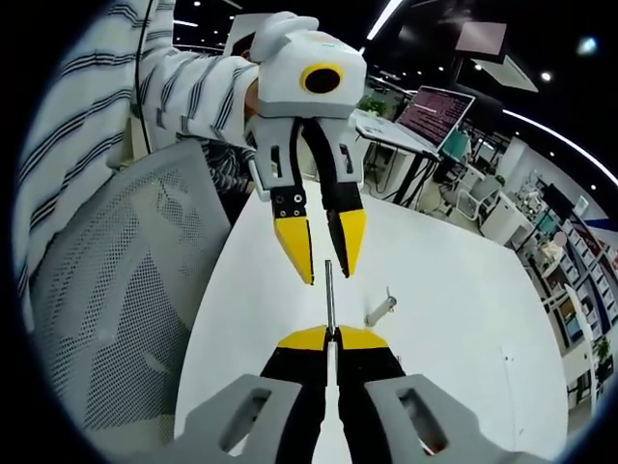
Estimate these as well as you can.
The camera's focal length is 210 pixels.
- Euclidean distance the surface at [282, 333] to the surface at [471, 177]: 160.5 inches
- Euclidean distance the surface at [289, 234] to the surface at [396, 180]: 82.6 inches
- Euclidean distance the surface at [448, 121] to the surface at [261, 337]: 27.6 inches
